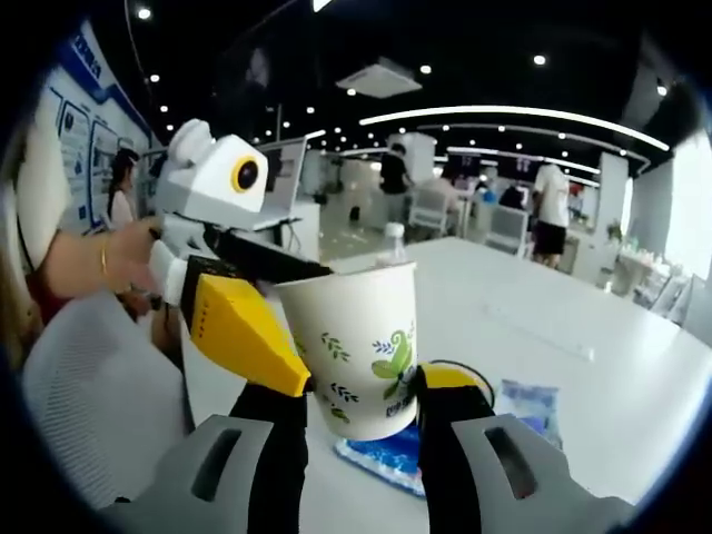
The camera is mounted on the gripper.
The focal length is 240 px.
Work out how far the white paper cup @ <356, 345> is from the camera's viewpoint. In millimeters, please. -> 77
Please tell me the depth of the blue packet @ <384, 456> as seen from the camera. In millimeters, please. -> 180
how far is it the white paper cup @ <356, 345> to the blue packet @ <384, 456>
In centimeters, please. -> 20.1
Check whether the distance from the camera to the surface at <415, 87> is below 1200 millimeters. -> No.
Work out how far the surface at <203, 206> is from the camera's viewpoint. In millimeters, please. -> 119
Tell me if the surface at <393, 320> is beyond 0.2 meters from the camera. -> No.
